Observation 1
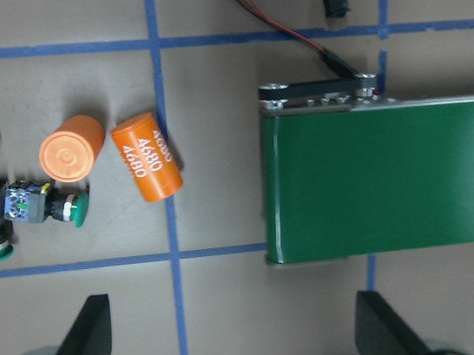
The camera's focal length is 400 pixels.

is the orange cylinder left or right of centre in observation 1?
left
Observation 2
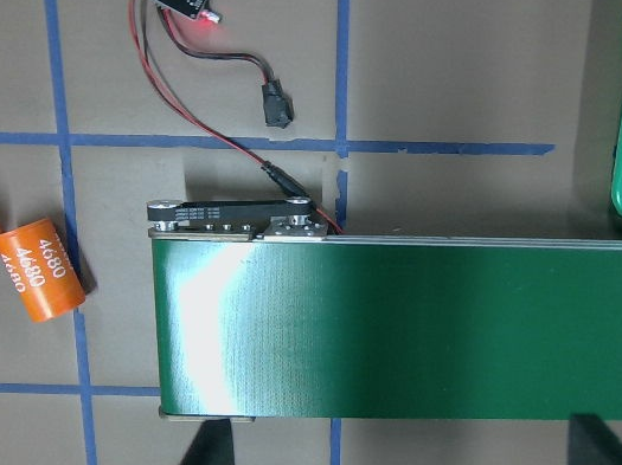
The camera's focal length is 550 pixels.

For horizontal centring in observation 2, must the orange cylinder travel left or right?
right
